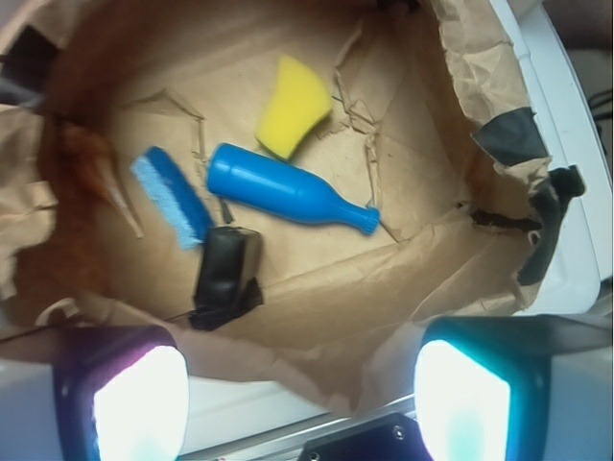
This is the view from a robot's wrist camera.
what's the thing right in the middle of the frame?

It's a blue bottle-shaped object lying on its side.

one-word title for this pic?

Clutter

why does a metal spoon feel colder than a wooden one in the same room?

Metal conducts heat away from your hand faster than wood does.

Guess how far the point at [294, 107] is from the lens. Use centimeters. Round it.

20 cm.

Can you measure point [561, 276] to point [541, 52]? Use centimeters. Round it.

16 cm.

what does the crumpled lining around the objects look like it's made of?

brown kraft paper

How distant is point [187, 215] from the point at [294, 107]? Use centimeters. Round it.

10 cm.

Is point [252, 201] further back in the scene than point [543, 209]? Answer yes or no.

Yes.

